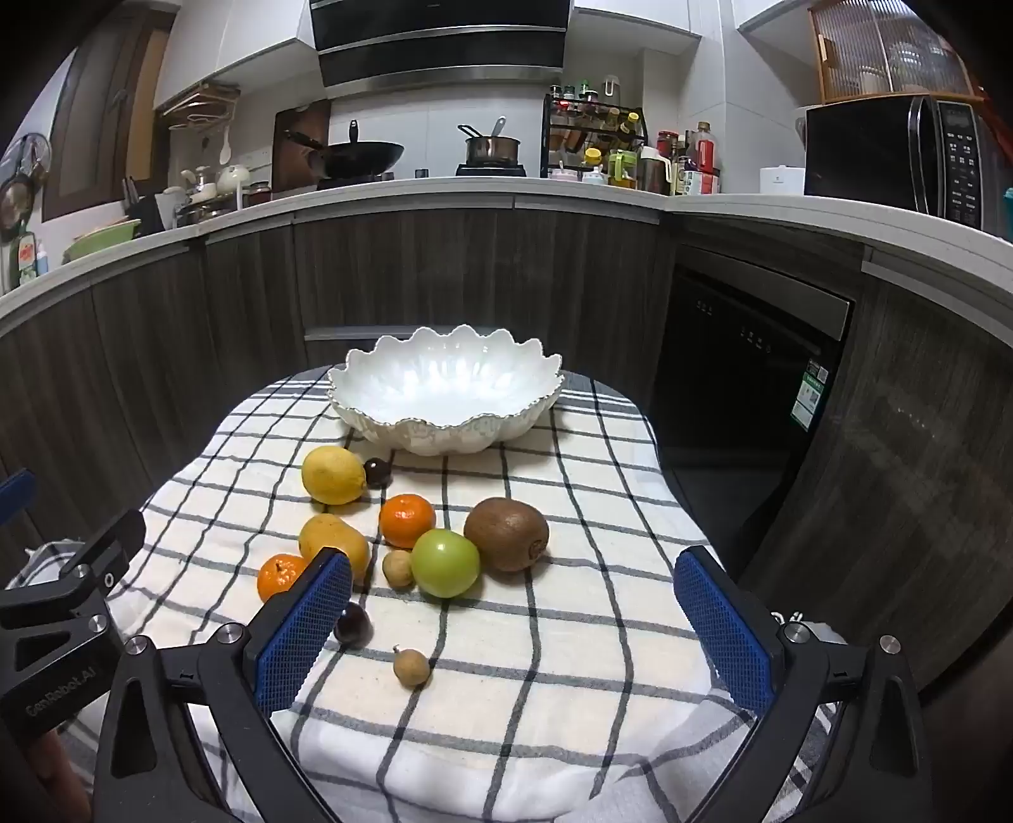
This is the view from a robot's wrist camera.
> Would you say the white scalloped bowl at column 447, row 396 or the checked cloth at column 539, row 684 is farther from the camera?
The white scalloped bowl
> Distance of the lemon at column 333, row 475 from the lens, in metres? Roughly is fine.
0.31 metres
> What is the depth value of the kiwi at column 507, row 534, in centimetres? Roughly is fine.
27 centimetres
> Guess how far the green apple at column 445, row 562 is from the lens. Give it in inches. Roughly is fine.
10 inches
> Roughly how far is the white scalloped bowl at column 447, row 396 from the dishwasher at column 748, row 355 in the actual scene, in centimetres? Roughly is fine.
48 centimetres
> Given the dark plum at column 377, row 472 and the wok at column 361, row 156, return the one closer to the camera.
The dark plum
